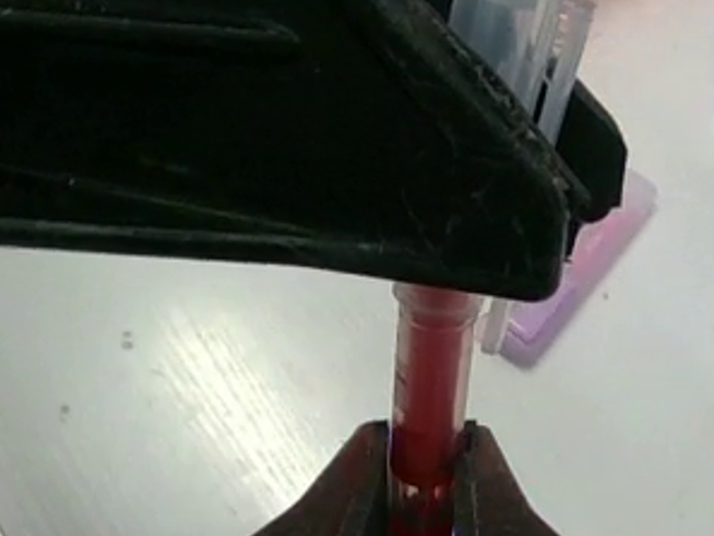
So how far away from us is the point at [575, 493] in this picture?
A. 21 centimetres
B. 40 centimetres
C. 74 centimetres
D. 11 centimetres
B

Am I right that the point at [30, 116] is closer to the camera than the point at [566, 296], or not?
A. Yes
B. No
A

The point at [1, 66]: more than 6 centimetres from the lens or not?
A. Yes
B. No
A

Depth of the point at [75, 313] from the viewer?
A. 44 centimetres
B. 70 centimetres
A

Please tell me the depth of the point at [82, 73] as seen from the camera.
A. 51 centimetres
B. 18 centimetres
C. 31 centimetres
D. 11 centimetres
D

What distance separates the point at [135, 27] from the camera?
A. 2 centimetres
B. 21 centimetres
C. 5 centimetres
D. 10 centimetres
D

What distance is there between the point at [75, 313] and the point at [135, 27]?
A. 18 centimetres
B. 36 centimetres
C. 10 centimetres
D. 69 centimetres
B

